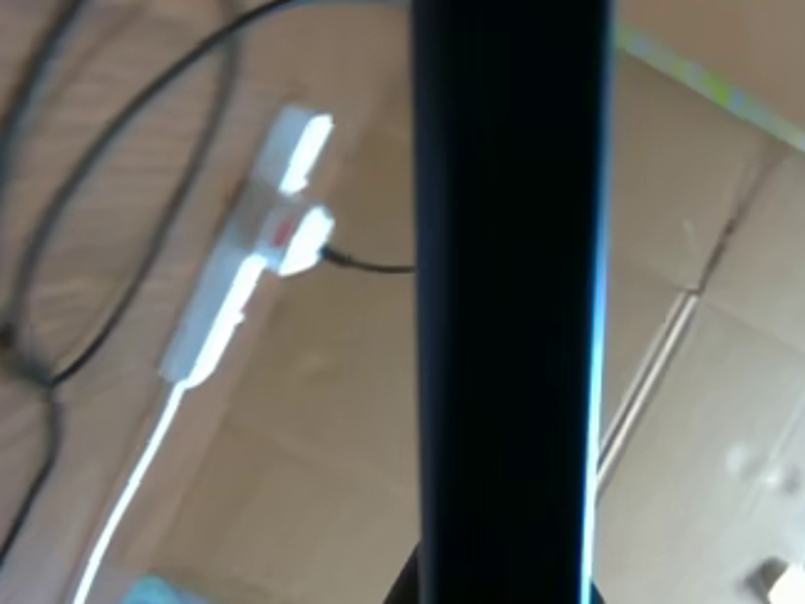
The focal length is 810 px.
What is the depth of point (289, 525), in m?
0.983
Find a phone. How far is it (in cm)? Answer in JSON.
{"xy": [508, 219], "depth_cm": 5.0}
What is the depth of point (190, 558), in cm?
98.0
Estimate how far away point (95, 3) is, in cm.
25.4
